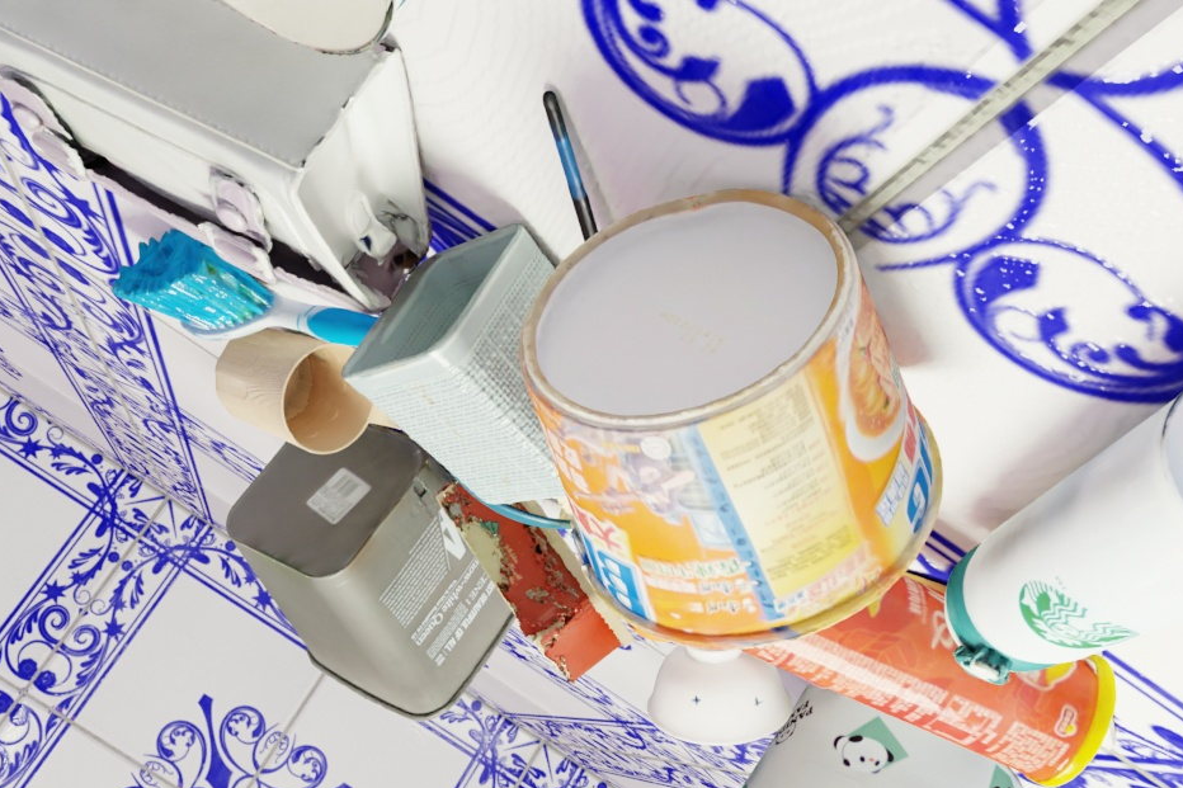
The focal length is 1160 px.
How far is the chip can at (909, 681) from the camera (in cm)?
58.3
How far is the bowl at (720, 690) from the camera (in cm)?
94.6
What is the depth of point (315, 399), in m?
0.868
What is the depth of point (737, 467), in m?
0.383
